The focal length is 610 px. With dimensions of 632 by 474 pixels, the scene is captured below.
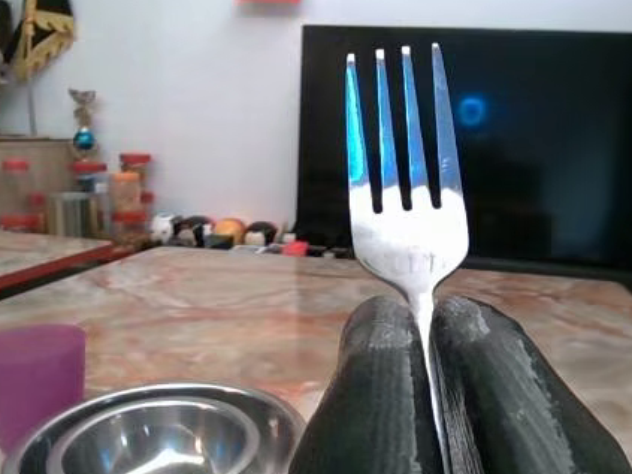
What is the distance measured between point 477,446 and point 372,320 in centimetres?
2.6

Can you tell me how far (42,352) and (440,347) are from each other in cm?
38.8

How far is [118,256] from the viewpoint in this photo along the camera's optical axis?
5.583ft

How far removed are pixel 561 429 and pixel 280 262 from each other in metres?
1.021

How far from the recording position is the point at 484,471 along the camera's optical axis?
0.200ft

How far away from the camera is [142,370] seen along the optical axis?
1.916 feet

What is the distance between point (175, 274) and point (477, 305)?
926mm

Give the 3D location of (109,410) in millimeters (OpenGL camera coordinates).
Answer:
(-135, -115, -402)

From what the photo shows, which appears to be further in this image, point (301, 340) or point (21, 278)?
point (21, 278)

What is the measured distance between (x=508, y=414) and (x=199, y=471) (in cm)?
35.4

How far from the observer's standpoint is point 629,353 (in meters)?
0.659

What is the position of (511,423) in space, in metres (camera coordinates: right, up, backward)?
(0.021, -0.020, -0.061)

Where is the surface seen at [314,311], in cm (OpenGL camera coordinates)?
(-0.2, -9.9, -79.1)

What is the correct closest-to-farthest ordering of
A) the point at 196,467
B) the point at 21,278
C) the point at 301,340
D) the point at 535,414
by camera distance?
1. the point at 535,414
2. the point at 196,467
3. the point at 301,340
4. the point at 21,278

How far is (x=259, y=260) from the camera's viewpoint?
1.088 metres

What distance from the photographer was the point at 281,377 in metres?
0.571

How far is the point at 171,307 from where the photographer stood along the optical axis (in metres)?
0.803

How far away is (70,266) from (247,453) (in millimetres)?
876

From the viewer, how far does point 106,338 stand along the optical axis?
671 mm

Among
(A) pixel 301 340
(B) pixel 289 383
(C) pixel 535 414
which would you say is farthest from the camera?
(A) pixel 301 340

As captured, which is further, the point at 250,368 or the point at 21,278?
the point at 21,278

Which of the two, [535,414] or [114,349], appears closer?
[535,414]

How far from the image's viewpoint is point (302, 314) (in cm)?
77.5
